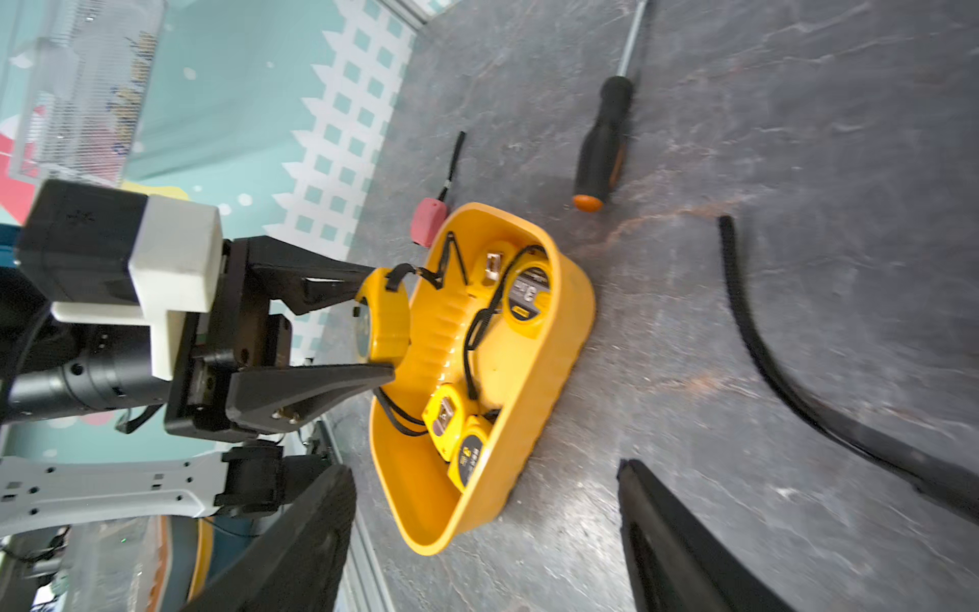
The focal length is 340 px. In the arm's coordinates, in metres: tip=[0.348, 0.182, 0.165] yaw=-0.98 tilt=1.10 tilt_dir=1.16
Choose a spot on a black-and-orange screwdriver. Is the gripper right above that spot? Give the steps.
Black-and-orange screwdriver: at (600, 143)
Where the gripper would land: (686, 469)
Error right in the picture ~ -0.007 m
Error up in the picture ~ 0.206 m
Picture right, in the arm's axes = (cos(yaw), sin(yaw)) = (cos(-0.98), sin(-0.98)) = (0.557, -0.830)
Picture up, in the arm's axes = (-sin(yaw), cos(yaw)) = (0.830, 0.557)
Move = error right * picture right + error up * picture up = -0.007 * (0.557, -0.830) + 0.206 * (0.830, 0.557) = (0.167, 0.121) m
Target = tip + move = (0.348, 0.182) + (0.167, 0.121) = (0.515, 0.303) m
Length of the move = sqrt(0.167**2 + 0.121**2) = 0.206 m
Lined up (within 0.02 m)? 0.206 >= 0.02, so no
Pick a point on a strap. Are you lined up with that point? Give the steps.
Strap: at (452, 172)
Where the gripper would land: (686, 469)
Error right in the picture ~ -0.218 m
Error up in the picture ~ 0.326 m
Picture right, in the arm's axes = (cos(yaw), sin(yaw)) = (cos(-0.98), sin(-0.98)) = (0.557, -0.830)
Picture up, in the arm's axes = (-sin(yaw), cos(yaw)) = (0.830, 0.557)
Move = error right * picture right + error up * picture up = -0.218 * (0.557, -0.830) + 0.326 * (0.830, 0.557) = (0.149, 0.363) m
Target = tip + move = (0.348, 0.182) + (0.149, 0.363) = (0.497, 0.545) m
Length of the move = sqrt(0.149**2 + 0.363**2) = 0.392 m
Lined up (within 0.02 m)? 0.392 >= 0.02, so no
